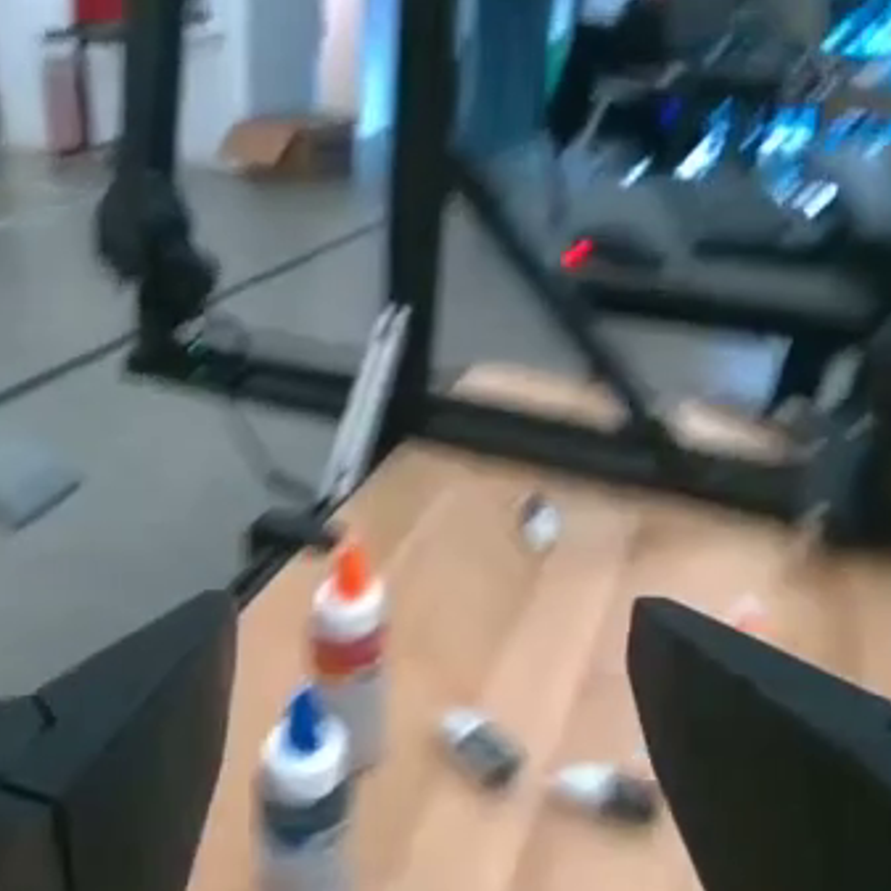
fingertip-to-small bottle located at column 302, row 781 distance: 20.3 cm
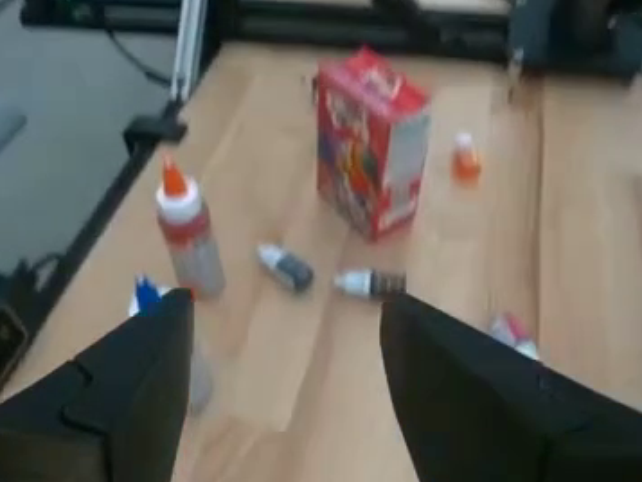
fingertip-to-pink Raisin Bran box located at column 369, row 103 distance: 28.6 cm
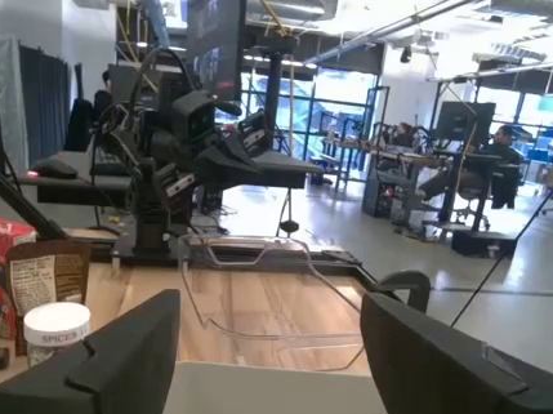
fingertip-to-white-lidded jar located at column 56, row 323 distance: 23.2 cm
